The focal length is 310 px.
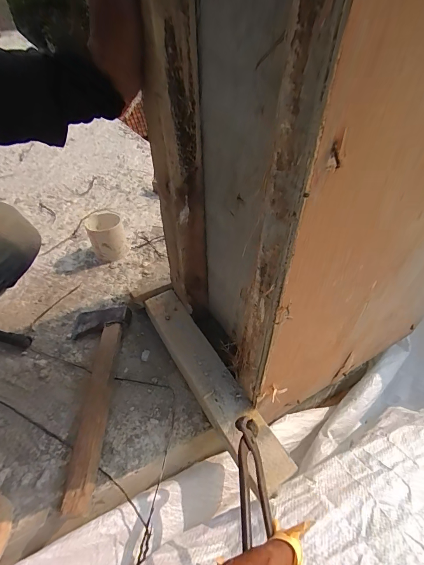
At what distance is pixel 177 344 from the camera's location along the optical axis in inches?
19.29

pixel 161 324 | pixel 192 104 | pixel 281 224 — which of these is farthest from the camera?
pixel 161 324

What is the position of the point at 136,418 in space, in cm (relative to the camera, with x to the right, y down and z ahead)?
(-11.3, 20.3, 46.1)

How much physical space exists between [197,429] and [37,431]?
0.768 feet

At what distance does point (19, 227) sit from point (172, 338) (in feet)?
0.965

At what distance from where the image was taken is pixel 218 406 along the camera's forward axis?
43.2cm

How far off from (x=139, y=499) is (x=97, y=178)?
33.74 inches

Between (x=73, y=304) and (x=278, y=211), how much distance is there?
1.690 ft

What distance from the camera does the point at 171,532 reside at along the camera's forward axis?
1.318ft

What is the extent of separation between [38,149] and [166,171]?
3.151 feet

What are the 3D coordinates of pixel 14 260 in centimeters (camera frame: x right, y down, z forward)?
(-29.9, -3.3, 46.8)

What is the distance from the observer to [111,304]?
60.2 centimetres

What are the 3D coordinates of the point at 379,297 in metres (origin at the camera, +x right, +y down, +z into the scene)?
(0.209, 0.019, 0.385)

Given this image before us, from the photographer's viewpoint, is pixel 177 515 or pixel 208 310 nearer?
pixel 177 515

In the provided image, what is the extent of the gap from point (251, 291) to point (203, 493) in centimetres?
33.1

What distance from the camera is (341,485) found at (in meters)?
0.405

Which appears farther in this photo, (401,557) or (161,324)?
(161,324)

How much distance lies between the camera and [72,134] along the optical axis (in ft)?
3.818

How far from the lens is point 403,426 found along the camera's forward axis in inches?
19.20

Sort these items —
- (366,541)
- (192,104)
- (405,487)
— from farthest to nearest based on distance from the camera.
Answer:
1. (405,487)
2. (366,541)
3. (192,104)

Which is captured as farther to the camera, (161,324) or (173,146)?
(161,324)

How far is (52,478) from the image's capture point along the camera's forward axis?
1.337 ft

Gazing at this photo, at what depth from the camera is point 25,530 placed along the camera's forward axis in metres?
0.373
